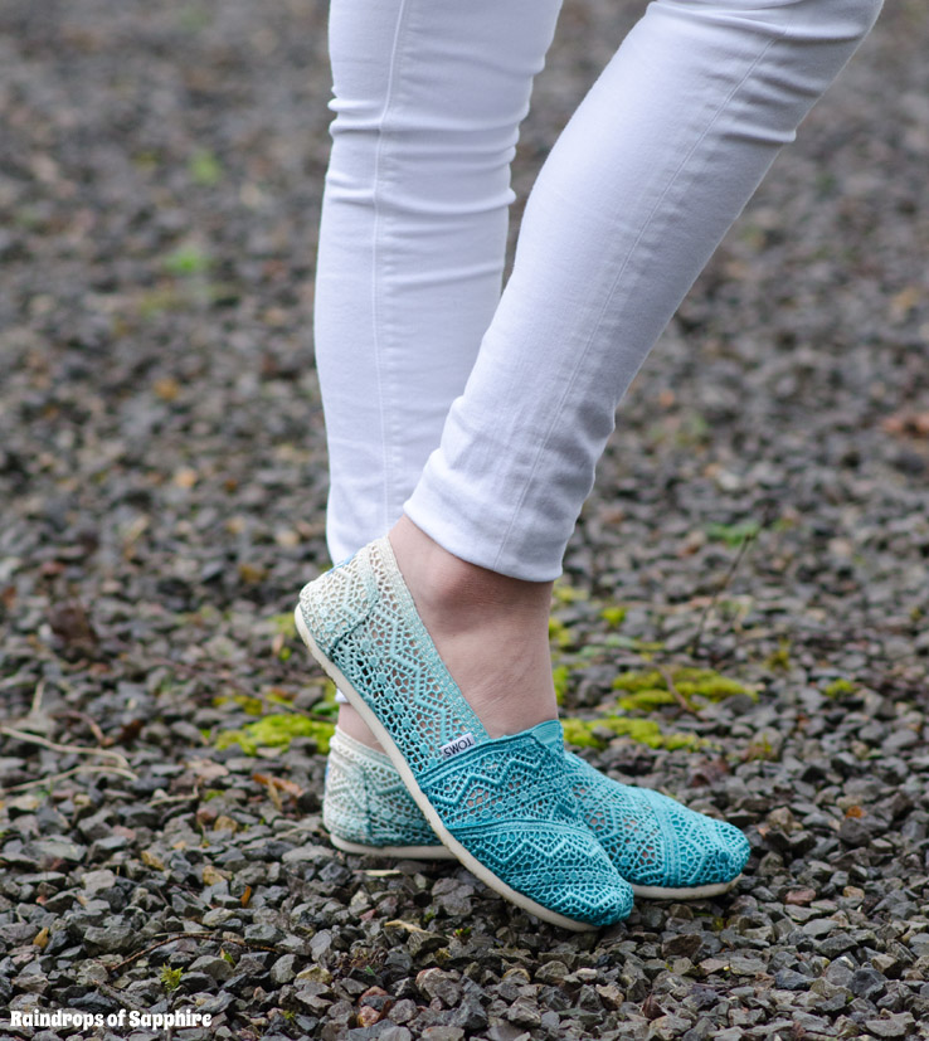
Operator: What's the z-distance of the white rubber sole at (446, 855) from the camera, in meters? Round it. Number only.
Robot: 1.06
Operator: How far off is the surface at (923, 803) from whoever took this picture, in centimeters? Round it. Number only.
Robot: 114
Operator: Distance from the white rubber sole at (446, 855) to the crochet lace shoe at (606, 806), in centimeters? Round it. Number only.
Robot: 10
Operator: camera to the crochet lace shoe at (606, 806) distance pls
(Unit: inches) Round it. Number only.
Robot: 40
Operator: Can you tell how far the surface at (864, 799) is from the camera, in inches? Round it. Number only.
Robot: 45
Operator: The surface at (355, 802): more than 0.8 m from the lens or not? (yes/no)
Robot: yes
